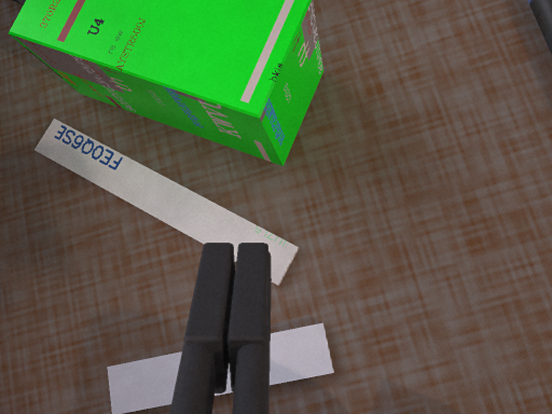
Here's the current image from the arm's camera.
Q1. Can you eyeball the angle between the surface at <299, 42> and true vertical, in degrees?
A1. 1

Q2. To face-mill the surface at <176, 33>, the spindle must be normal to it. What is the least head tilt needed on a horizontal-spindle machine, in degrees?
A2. 90

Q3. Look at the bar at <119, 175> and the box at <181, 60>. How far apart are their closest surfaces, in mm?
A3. 17

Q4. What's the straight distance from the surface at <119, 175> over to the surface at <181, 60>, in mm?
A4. 74

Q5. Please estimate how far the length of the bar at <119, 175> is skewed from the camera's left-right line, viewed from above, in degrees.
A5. 29

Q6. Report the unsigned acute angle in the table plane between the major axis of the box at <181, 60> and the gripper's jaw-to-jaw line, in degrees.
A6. 23

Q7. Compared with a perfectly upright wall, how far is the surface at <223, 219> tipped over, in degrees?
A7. 90

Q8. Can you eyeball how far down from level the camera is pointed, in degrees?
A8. 74

